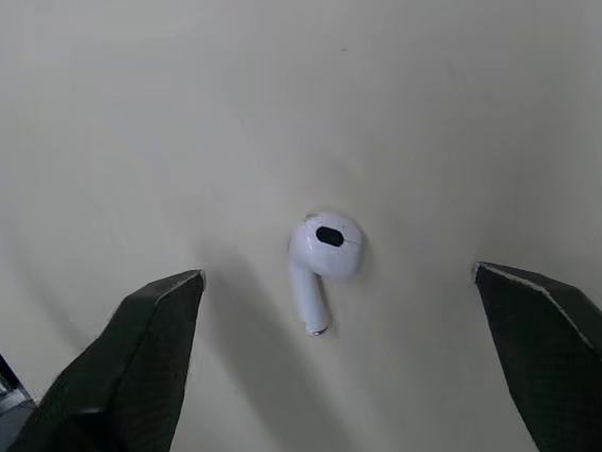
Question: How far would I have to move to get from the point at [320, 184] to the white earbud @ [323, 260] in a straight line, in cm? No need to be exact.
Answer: Approx. 2 cm.

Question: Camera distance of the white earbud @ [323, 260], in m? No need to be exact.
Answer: Approx. 0.10 m.

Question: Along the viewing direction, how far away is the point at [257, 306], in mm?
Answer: Approx. 110 mm.

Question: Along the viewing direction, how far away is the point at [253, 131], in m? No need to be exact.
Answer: Approx. 0.10 m.

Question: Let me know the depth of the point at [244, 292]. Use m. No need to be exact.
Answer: Approx. 0.11 m.

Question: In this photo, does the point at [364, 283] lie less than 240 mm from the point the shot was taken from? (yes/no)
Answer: Yes.

